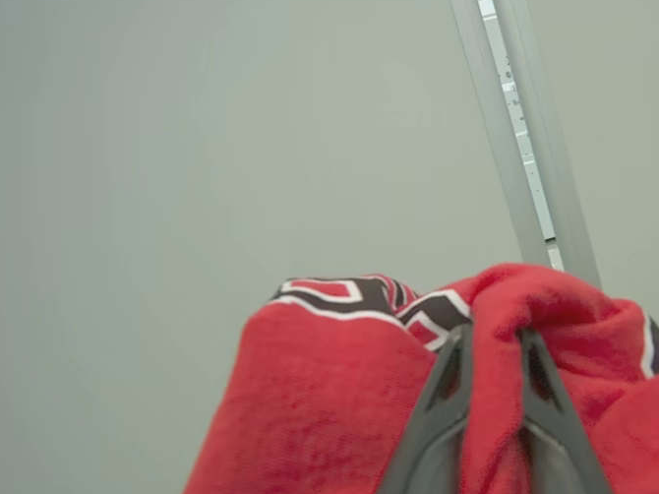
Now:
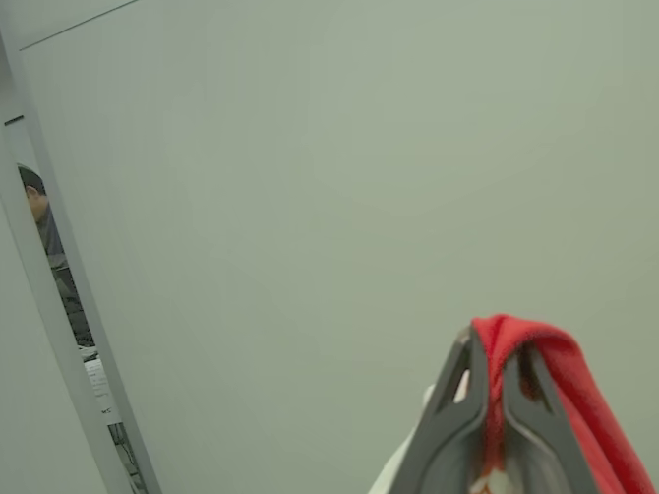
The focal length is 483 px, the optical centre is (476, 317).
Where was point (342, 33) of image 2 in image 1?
out of view
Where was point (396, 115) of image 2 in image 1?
[72, 206]
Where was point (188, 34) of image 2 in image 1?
out of view
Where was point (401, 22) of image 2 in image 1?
[78, 94]
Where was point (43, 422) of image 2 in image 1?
out of view
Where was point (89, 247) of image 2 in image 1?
out of view
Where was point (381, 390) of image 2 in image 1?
out of view
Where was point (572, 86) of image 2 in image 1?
[296, 177]
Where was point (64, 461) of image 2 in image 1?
out of view
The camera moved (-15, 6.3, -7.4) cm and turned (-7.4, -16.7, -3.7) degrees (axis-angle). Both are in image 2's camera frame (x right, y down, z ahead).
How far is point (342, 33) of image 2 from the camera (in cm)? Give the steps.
In image 1: out of view, so can't triangulate
Depth by eye ≈ 63.8 cm
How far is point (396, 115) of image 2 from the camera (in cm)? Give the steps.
In image 1: (72, 206)
Lens distortion: too large to triangulate
Depth by eye ≈ 64.6 cm
